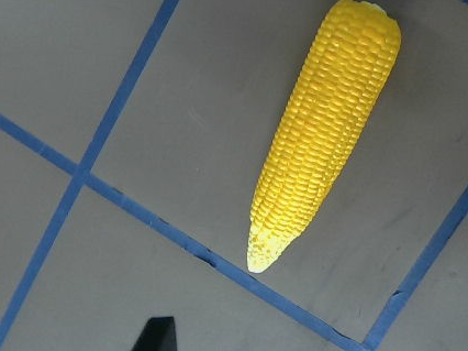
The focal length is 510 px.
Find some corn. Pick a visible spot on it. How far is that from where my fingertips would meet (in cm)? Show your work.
Where the fingertips would meet: pixel (326, 326), depth ≈ 16.0 cm
Corn: pixel (322, 130), depth ≈ 29.7 cm
Ahead = object depth - fingertip depth = 29.7 - 16.0 = 13.7 cm
Right of the fingertips ≈ 0.7 cm
Down from the fingertips ≈ -6.5 cm
Distance = sqrt(ahead^2 + right^2 + down^2) = sqrt(13.7^2 + 0.7^2 + (-6.5)^2) = 15.2 cm
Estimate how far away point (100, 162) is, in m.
0.368
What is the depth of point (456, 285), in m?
0.343
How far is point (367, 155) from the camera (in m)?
0.341
